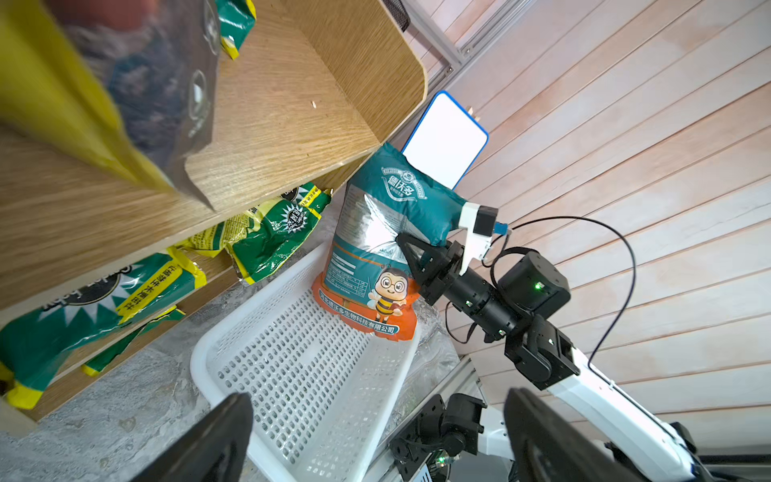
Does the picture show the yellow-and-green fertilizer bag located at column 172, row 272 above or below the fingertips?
above

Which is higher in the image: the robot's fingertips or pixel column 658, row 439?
the robot's fingertips

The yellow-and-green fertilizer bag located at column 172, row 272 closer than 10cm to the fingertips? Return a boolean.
false

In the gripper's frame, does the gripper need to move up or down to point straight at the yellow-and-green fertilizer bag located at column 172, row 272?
down

